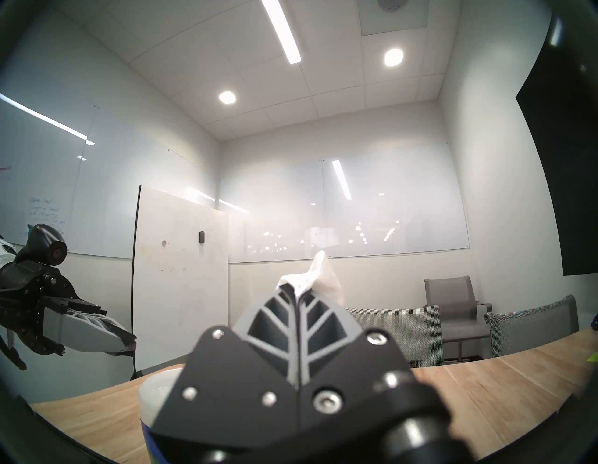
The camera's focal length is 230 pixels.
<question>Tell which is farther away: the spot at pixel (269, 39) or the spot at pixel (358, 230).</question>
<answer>spot at pixel (358, 230)</answer>
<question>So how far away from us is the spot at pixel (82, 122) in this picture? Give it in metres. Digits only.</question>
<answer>1.44</answer>
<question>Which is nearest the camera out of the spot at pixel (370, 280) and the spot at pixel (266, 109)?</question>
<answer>spot at pixel (370, 280)</answer>
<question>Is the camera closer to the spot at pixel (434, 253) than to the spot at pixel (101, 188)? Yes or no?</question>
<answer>no</answer>
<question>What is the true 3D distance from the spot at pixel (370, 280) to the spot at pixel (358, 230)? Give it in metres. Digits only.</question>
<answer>0.55</answer>
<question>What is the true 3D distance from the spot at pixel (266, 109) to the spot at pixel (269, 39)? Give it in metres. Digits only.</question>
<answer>0.97</answer>
